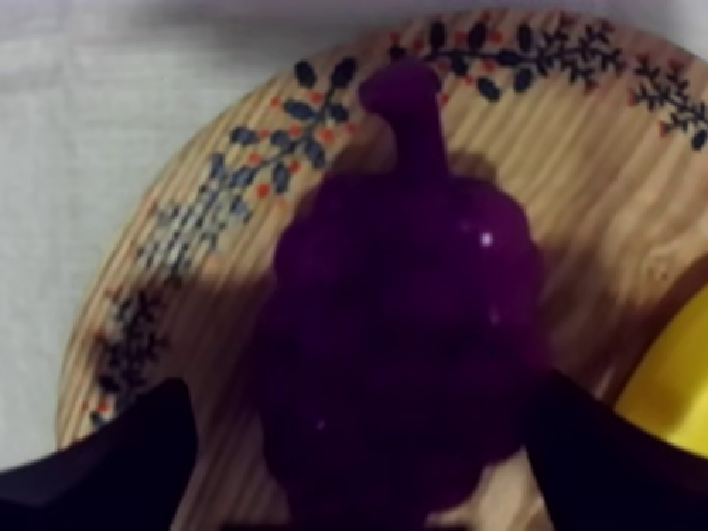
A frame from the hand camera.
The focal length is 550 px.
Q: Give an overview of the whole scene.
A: A purple toy bunch of grapes with a stem lies on a round, light wooden plate or board decorated with dark leaves and red berries. Part of a smooth yellow object shows at the right edge, and the dark fingers of a gripper reach in from the lower corners. A pale, fabric-like surface lies underneath.
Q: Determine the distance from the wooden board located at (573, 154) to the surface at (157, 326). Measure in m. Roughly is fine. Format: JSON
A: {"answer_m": 0.13}
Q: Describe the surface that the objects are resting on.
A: They are on a round wooden plate or board with a painted border of dark leaves and red berries, set on a pale cloth-like surface.
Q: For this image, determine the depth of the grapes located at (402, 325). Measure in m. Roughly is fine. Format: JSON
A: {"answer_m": 0.11}
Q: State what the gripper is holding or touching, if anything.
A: The gripper's dark fingers are on either side of a purple toy bunch of grapes, but it isn't clear whether they are gripping it.
